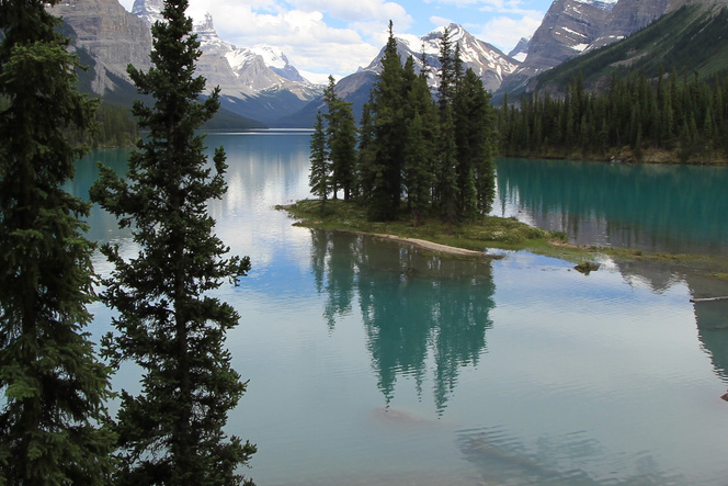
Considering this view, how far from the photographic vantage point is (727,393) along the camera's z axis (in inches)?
1539

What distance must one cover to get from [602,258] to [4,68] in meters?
66.4

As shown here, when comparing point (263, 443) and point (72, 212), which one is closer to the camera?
point (72, 212)

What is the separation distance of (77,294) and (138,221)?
147 inches

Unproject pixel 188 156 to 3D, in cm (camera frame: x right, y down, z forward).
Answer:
(-354, -177, 1556)

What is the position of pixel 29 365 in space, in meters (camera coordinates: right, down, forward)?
(-5.00, 1.78, 11.74)

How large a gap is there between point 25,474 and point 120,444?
3.15m

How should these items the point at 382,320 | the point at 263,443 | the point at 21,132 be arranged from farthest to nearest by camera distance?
1. the point at 382,320
2. the point at 263,443
3. the point at 21,132

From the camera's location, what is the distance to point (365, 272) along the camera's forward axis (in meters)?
66.6

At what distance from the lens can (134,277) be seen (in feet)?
51.1

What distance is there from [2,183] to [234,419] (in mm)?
24773

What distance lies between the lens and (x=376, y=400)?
1510 inches

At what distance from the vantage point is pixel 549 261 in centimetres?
7050

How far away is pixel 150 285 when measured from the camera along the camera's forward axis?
15634 mm

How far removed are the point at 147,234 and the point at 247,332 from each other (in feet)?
112

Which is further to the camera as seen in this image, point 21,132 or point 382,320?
point 382,320

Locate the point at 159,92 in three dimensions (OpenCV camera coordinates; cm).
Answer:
(-414, -305, 1554)

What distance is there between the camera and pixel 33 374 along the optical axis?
11.7 m

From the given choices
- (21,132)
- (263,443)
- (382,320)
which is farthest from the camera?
(382,320)

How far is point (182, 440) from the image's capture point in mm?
15463

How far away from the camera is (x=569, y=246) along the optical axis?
253 feet

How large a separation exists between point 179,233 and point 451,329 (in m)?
36.6
